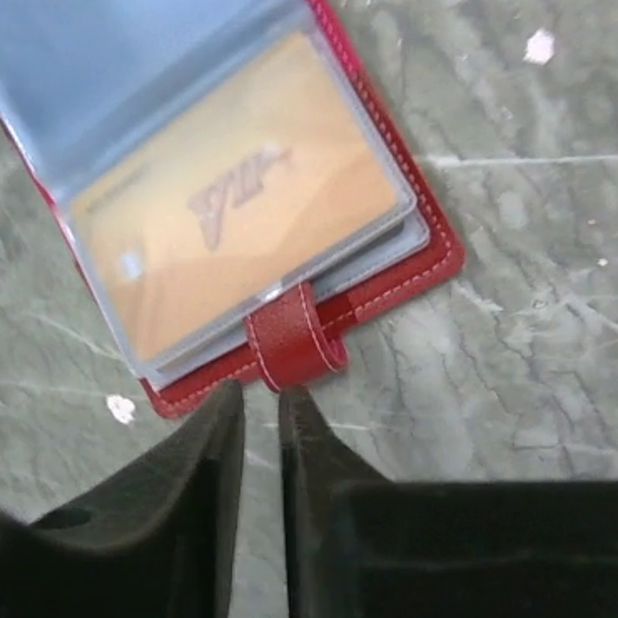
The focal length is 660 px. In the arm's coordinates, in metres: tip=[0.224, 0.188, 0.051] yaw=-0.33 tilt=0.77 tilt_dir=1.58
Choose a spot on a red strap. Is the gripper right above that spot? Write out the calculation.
Red strap: pixel (299, 344)
Spot straight below the gripper: (303, 364)
Error right in the image ≈ -0.002 m
Error up in the image ≈ 0.005 m
Image right, in the arm's axes = (cos(yaw), sin(yaw)) = (cos(-0.33), sin(-0.33)) = (0.946, -0.324)
Image up, in the arm's axes = (-sin(yaw), cos(yaw)) = (0.324, 0.946)
Move = error right · image right + error up · image up = -0.002 · (0.946, -0.324) + 0.005 · (0.324, 0.946) = (0.000, 0.005) m
New position = tip + move = (0.224, 0.188) + (0.000, 0.005) = (0.224, 0.193) m
Distance to move = √(0.000² + 0.005²) = 0.005 m
Lined up (within 0.02 m)? 0.005 < 0.02, so yes
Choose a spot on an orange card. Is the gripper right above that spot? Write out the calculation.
Orange card: pixel (224, 202)
Spot straight below the gripper: (303, 364)
Error right in the image ≈ -0.024 m
Error up in the image ≈ 0.042 m
Image right, in the arm's axes = (cos(yaw), sin(yaw)) = (cos(-0.33), sin(-0.33)) = (0.946, -0.324)
Image up, in the arm's axes = (-sin(yaw), cos(yaw)) = (0.324, 0.946)
Move = error right · image right + error up · image up = -0.024 · (0.946, -0.324) + 0.042 · (0.324, 0.946) = (-0.009, 0.048) m
New position = tip + move = (0.224, 0.188) + (-0.009, 0.048) = (0.215, 0.236) m
Distance to move = √((-0.009)² + 0.048²) = 0.049 m
Lined up (within 0.02 m)? 0.049 ≥ 0.02, so no
